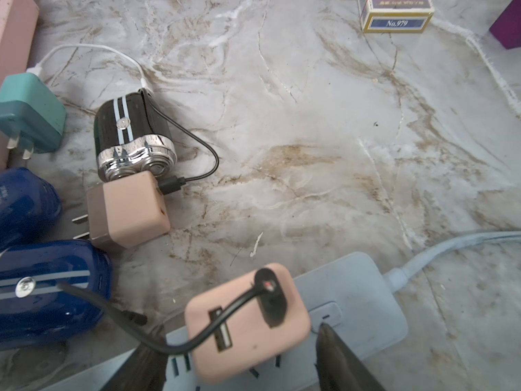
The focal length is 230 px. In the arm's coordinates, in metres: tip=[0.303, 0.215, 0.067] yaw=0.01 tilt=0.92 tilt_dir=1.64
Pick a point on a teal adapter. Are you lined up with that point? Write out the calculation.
Teal adapter: pixel (28, 112)
Going straight down, the gripper lands at: (243, 336)
Error right in the image ≈ -0.167 m
Error up in the image ≈ 0.138 m
Image right, in the arm's axes = (cos(yaw), sin(yaw)) = (cos(0.01), sin(0.01)) = (1.000, 0.010)
Image up, in the arm's axes = (-sin(yaw), cos(yaw)) = (-0.010, 1.000)
Move = error right * image right + error up * image up = -0.167 * (1.000, 0.010) + 0.138 * (-0.010, 1.000) = (-0.168, 0.136) m
Goal = tip + move = (0.303, 0.215) + (-0.168, 0.136) = (0.135, 0.351) m
Distance to move = sqrt((-0.168)^2 + 0.136^2) = 0.216 m
Lined up (within 0.02 m)? 0.216 >= 0.02, so no
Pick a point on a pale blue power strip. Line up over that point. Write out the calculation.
Pale blue power strip: pixel (348, 298)
Going straight down, the gripper lands at: (243, 336)
Error right in the image ≈ 0.055 m
Error up in the image ≈ 0.016 m
Image right, in the arm's axes = (cos(yaw), sin(yaw)) = (cos(0.01), sin(0.01)) = (1.000, 0.010)
Image up, in the arm's axes = (-sin(yaw), cos(yaw)) = (-0.010, 1.000)
Move = error right * image right + error up * image up = 0.055 * (1.000, 0.010) + 0.016 * (-0.010, 1.000) = (0.055, 0.017) m
Goal = tip + move = (0.303, 0.215) + (0.055, 0.017) = (0.358, 0.232) m
Distance to move = sqrt(0.055^2 + 0.017^2) = 0.058 m
Lined up before the move (within 0.02 m)? 0.058 >= 0.02, so no
